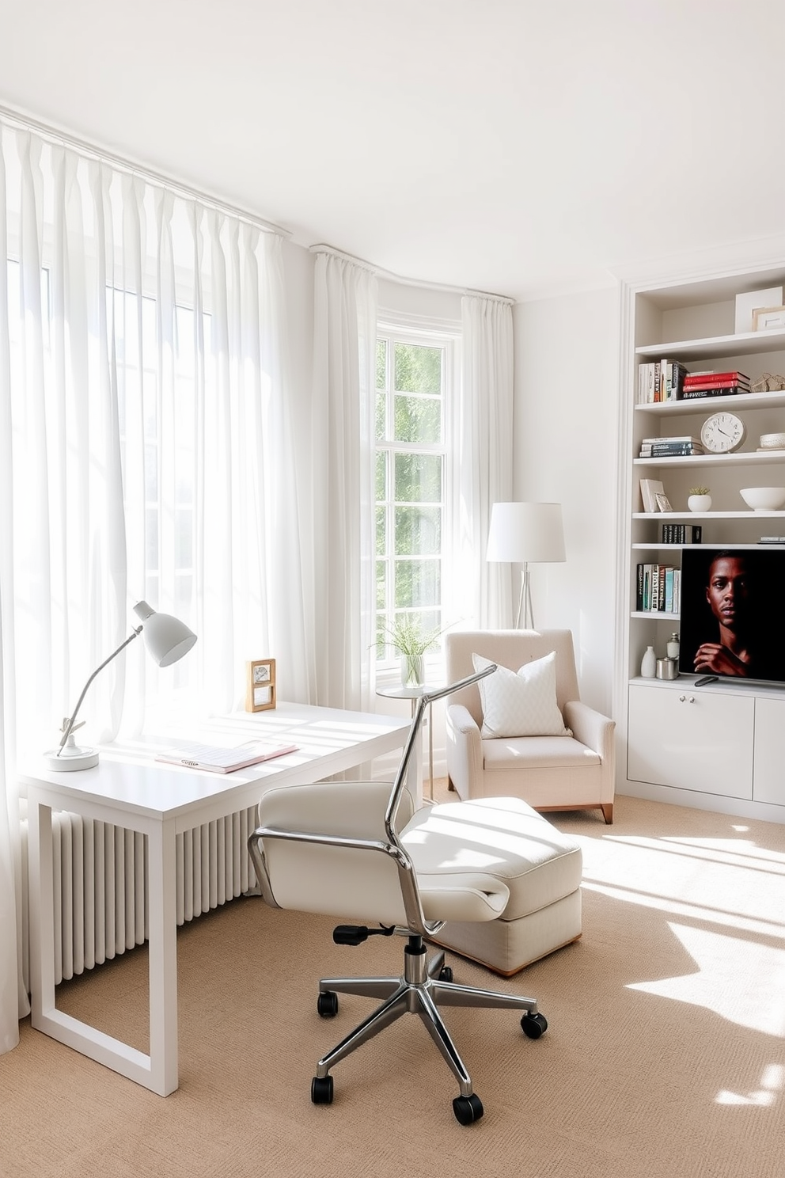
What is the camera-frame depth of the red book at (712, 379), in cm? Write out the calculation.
Edge pixels: (683, 382), (750, 379)
Real size parallel to the image plane ≈ 32.4 cm
Apparent size = √((750 − 683)² + (382 − 379)²) = 67 px
Focal length ≈ 860 px
Depth = focal length × real size / apparent size = 860 × 32.4 / 67 = 415.9 cm
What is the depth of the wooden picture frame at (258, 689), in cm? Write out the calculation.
Edge pixels: (260, 659), (260, 711)
Real size parallel to the image plane ≈ 19.8 cm
Apparent size = 711 − 659 = 52 px
Depth = focal length × real size / apparent size = 860 × 19.8 / 52 = 327.5 cm
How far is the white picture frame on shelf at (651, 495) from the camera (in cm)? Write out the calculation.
Edge pixels: (651, 479), (651, 513)
Real size parallel to the image plane ≈ 17.2 cm
Apparent size = 513 − 479 = 34 px
Depth = focal length × real size / apparent size = 860 × 17.2 / 34 = 435.1 cm
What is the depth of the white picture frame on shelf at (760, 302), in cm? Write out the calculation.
Edge pixels: (734, 305), (783, 305)
Real size parallel to the image plane ≈ 23.0 cm
Apparent size = 783 − 734 = 49 px
Depth = focal length × real size / apparent size = 860 × 23.0 / 49 = 403.7 cm
